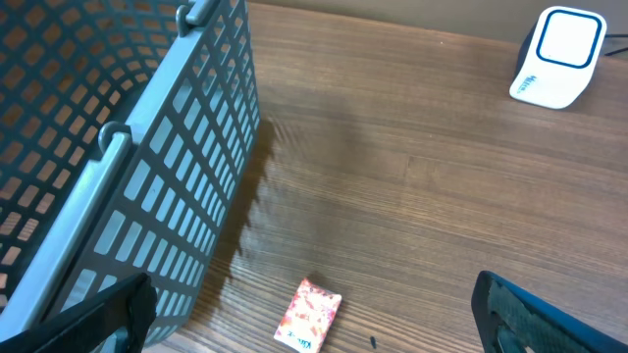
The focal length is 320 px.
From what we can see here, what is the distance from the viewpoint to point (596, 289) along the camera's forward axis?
14.85 inches

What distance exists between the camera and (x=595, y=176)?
1.453ft

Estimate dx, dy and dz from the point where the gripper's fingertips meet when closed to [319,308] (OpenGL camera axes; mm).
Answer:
(6, -112, -258)

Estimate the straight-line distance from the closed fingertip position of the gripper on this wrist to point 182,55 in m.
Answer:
0.176

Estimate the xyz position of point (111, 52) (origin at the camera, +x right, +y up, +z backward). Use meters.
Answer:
(-0.291, 0.179, -0.451)

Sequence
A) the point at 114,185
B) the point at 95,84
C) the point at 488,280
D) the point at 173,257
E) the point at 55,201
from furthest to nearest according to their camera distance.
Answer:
the point at 95,84, the point at 55,201, the point at 173,257, the point at 114,185, the point at 488,280

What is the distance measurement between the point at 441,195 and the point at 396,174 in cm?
6.7

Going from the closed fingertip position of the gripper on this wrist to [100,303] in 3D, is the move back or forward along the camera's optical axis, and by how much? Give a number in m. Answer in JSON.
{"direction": "back", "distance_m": 0.022}

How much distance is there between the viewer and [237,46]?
0.317 metres

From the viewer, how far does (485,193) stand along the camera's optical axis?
44.0cm

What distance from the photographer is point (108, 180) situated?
155mm

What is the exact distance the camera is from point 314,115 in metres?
0.514

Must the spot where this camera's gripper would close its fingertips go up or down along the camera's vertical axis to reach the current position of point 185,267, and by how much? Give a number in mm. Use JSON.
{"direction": "down", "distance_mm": 55}

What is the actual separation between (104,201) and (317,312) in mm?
262

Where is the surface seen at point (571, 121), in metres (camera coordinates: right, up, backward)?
(0.397, 0.087, -0.487)

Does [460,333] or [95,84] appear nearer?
[460,333]

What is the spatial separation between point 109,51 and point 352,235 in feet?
1.407

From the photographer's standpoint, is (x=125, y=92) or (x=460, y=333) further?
(x=125, y=92)

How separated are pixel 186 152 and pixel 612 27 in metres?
0.675

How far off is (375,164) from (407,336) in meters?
0.229

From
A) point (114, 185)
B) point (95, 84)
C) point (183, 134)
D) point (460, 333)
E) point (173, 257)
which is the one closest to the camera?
point (114, 185)

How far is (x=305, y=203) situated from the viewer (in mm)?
446

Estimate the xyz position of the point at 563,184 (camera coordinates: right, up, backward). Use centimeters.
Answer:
(34.8, -1.1, -44.0)

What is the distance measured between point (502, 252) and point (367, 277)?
0.579ft

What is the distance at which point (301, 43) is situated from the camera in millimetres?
591

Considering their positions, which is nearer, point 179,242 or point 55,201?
point 179,242

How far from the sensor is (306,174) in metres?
0.466
